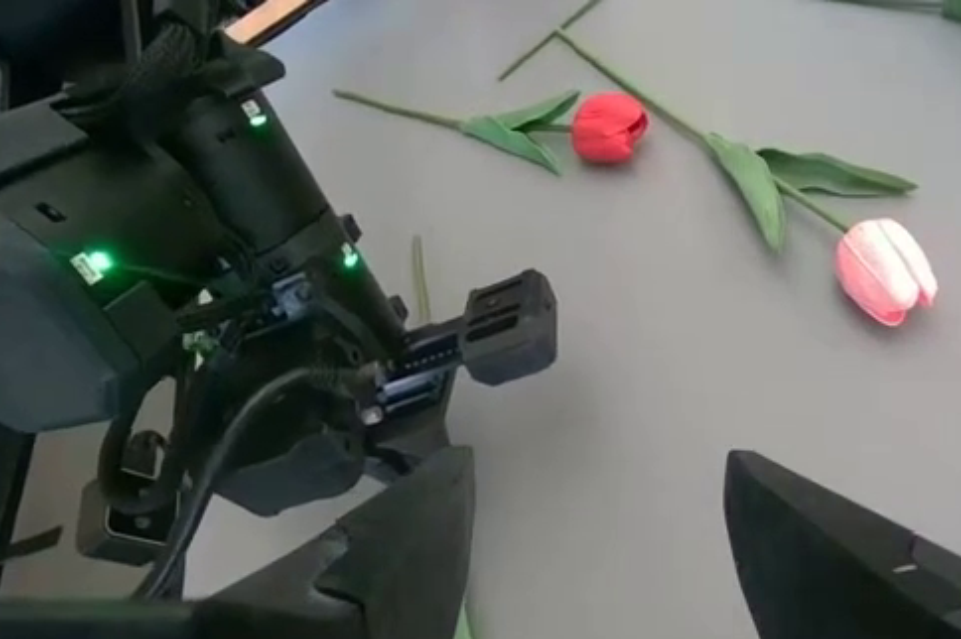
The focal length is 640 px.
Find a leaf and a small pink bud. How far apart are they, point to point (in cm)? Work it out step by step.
Leaf: pixel (813, 171), depth ≈ 31.9 cm
Small pink bud: pixel (888, 280), depth ≈ 26.1 cm
Gap in the image plane ≈ 6.2 cm
Depth gap = 31.9 - 26.1 = 5.8 cm
Distance = √(gap in the image plane² + depth gap²) = √(6.2² + 5.8²) = 8.5 cm
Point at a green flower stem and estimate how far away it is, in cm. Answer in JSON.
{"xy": [686, 126], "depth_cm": 37.4}
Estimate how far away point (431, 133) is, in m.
0.474
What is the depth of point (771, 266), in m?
0.311
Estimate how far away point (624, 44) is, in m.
0.432
